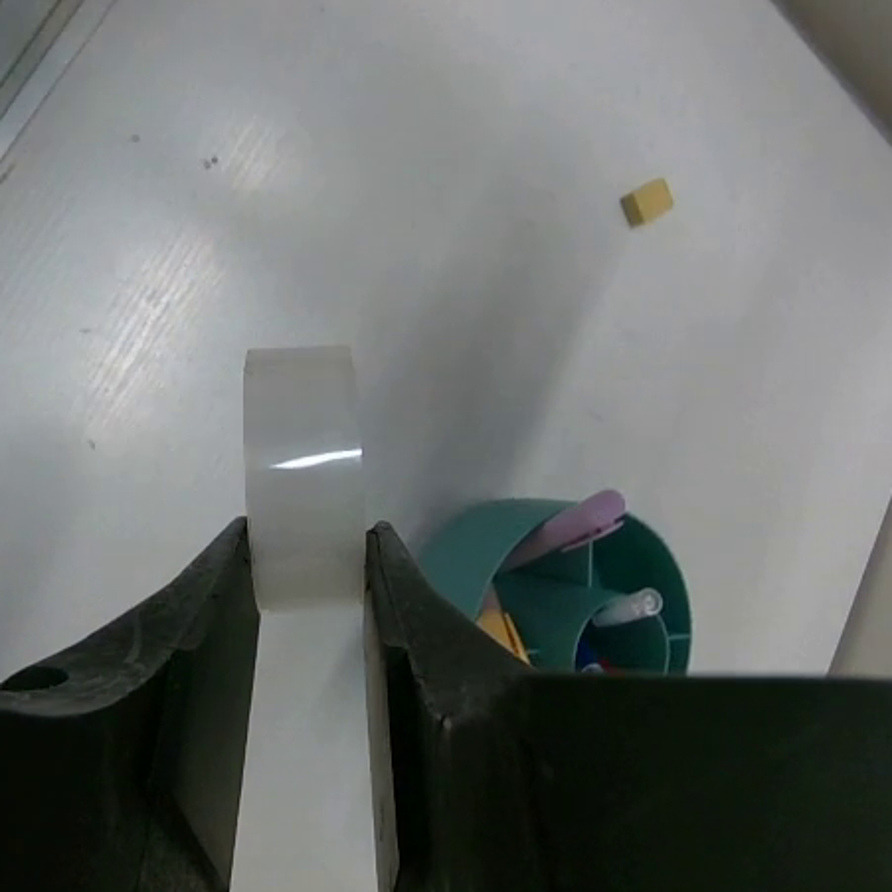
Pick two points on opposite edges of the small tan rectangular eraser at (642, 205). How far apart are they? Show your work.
Actual span ≈ 3.6 cm
Edge pixels: (624, 214), (669, 192)
Apparent span = √((669 - 624)² + (214 - 192)²) = 50 px
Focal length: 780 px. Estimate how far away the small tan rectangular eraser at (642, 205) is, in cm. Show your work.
Distance = focal length × actual span / apparent span = 780 × 3.6 / 50 = 56.2 cm
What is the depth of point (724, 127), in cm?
57.7
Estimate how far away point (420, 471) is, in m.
0.471
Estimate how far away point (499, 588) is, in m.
0.436
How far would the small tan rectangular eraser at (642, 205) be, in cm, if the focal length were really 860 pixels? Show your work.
Distance = focal length × actual span / apparent span = 860 × 3.6 / 50 = 61.9 cm
